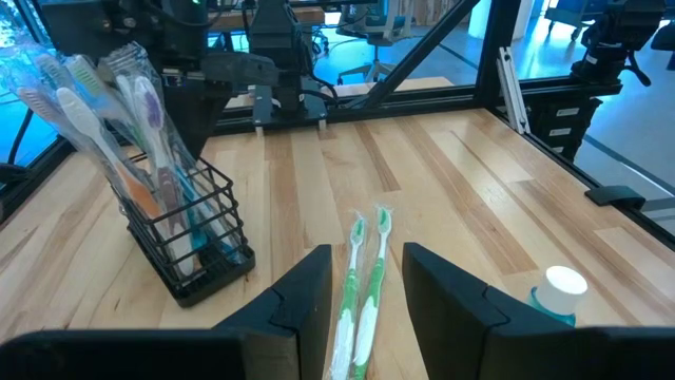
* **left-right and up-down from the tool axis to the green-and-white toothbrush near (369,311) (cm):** right: 1.4, down: 13.4
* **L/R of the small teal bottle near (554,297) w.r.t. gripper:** right
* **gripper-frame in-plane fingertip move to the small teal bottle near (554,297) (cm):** right: 11.9, down: 7.3
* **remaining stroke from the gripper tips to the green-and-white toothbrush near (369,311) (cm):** 13.7
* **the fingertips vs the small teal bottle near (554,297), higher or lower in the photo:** higher
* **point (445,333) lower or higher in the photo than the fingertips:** lower
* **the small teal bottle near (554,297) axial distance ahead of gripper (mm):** 74
